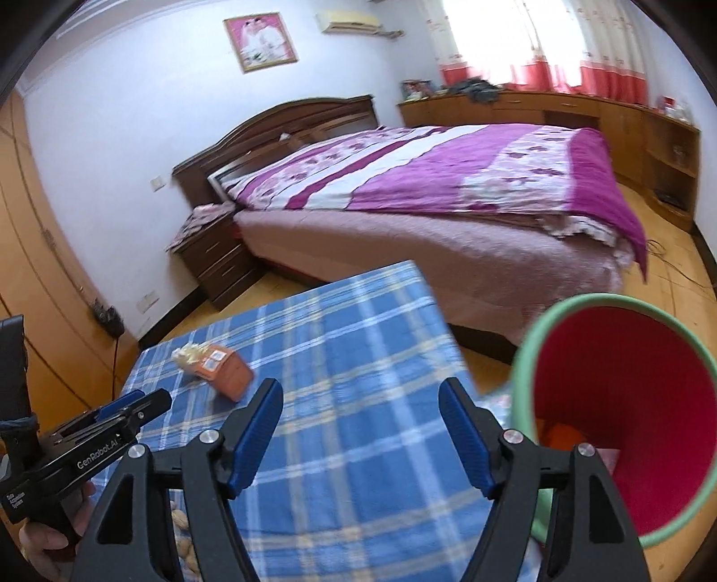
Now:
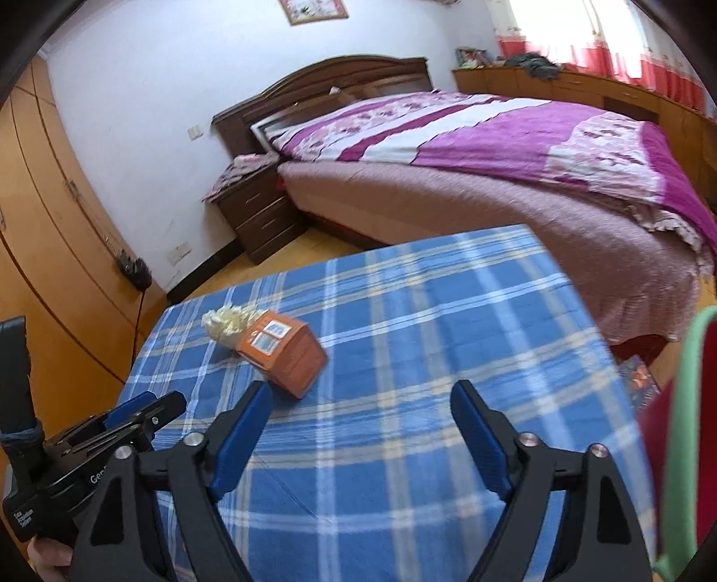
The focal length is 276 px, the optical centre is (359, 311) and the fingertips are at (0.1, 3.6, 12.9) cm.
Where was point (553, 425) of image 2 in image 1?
[400, 408]
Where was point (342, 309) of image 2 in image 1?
[266, 341]
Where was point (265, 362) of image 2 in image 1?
[210, 376]
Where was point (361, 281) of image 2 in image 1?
[281, 320]
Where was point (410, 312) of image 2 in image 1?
[309, 339]
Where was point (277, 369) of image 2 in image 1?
[218, 380]
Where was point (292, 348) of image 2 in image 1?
[227, 367]
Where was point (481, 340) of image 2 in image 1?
[352, 353]
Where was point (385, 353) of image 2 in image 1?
[290, 367]
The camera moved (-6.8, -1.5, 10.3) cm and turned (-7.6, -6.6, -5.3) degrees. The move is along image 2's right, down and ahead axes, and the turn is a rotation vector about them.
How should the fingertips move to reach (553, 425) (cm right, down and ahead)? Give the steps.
In image 1: (400, 408)
Lens distortion: too large to triangulate
Depth by eye ≈ 13.1 cm
Right of the camera ≈ 12.2 cm
Down from the camera ≈ 7.2 cm
From the fingertips = (right, down, depth) - fingertips = (12.2, 7.2, 13.1) - (0.1, 3.6, 12.9) = (12.1, 3.6, 0.2) cm
Between the fingers? no
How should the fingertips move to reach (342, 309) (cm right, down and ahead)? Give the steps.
In image 1: (266, 341)
Lens distortion: too large to triangulate
Depth by eye ≈ 26.4 cm
Right of the camera = (x - centre x) × depth / focal length = (342 - 359) × 26.4 / 276 = -1.6 cm
Down from the camera = (y - centre y) × depth / focal length = (309 - 311) × 26.4 / 276 = -0.2 cm
From the fingertips = (right, down, depth) - fingertips = (-1.6, -0.2, 26.4) - (0.1, 3.6, 12.9) = (-1.7, -3.8, 13.5) cm
Between the fingers? no
